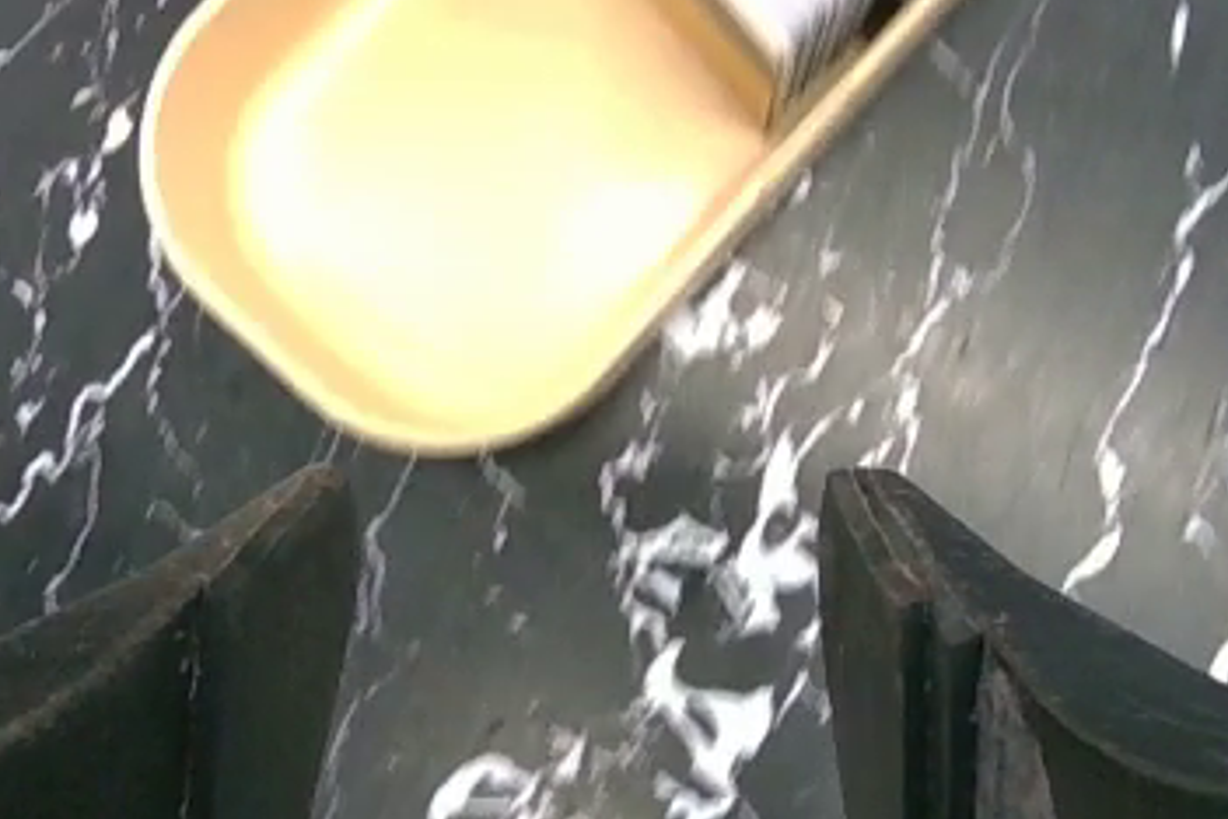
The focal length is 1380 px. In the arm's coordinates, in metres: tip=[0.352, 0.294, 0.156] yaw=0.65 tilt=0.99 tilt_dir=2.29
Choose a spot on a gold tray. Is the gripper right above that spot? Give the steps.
Gold tray: pixel (453, 148)
Going straight down, the gripper lands at: (670, 485)
Error right in the image ≈ -0.045 m
Error up in the image ≈ 0.070 m
Image right, in the arm's axes = (cos(yaw), sin(yaw)) = (cos(0.65), sin(0.65)) = (0.796, 0.605)
Image up, in the arm's axes = (-sin(yaw), cos(yaw)) = (-0.605, 0.796)
Move = error right × image right + error up × image up = -0.045 × (0.796, 0.605) + 0.070 × (-0.605, 0.796) = (-0.078, 0.028) m
Target = tip + move = (0.352, 0.294) + (-0.078, 0.028) = (0.274, 0.322) m
Length of the move = √((-0.078)² + 0.028²) = 0.083 m
Lined up (within 0.02 m)? 0.083 ≥ 0.02, so no
